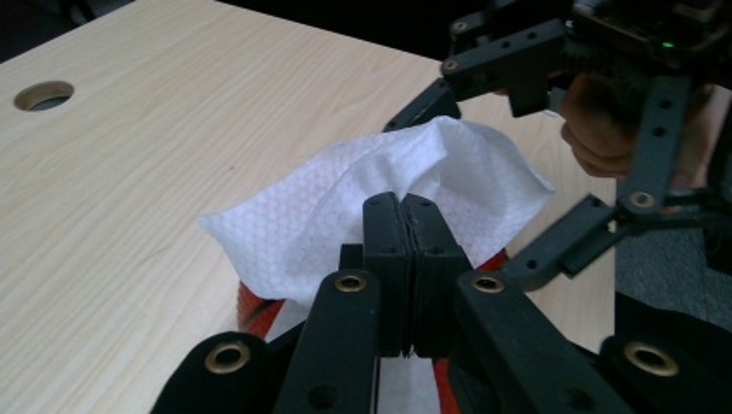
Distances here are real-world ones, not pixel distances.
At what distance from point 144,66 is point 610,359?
474 millimetres

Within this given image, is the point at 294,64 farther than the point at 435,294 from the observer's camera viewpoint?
Yes

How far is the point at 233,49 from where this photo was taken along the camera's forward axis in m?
0.431

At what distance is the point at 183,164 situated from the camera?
0.312m

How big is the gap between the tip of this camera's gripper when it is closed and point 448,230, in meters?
0.026

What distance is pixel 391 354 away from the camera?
8.3cm

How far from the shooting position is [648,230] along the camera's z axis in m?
0.116

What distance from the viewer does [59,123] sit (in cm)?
33.6

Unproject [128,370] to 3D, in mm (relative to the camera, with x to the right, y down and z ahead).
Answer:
(-134, 92, 210)

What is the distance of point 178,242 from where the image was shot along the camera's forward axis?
0.264 metres

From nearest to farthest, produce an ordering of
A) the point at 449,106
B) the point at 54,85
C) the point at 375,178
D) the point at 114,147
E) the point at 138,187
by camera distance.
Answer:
the point at 375,178 → the point at 449,106 → the point at 138,187 → the point at 114,147 → the point at 54,85

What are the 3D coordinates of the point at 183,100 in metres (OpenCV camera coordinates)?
(-0.179, -0.104, 0.365)

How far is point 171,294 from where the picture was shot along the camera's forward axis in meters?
0.240

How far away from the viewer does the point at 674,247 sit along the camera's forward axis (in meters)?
1.143

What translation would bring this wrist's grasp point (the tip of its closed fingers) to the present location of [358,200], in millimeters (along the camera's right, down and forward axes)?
(-12, -10, 11)

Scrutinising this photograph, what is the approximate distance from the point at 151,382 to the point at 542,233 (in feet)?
0.707

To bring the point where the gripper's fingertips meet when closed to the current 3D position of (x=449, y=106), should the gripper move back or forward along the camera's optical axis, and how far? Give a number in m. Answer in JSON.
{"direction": "forward", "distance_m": 0.058}

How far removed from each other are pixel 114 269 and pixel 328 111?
0.223 m

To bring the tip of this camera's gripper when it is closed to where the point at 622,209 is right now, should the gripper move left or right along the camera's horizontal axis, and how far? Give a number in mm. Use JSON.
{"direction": "right", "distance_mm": 70}

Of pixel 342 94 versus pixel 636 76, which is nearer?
pixel 636 76

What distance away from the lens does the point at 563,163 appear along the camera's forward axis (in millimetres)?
337

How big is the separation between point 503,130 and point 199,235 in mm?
285

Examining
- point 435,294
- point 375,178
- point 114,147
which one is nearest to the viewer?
point 435,294

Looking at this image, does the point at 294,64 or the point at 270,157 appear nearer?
the point at 270,157

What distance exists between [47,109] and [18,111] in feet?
0.082

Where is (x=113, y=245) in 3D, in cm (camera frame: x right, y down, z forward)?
(-17.7, 2.7, 26.0)

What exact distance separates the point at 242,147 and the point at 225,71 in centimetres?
12.5
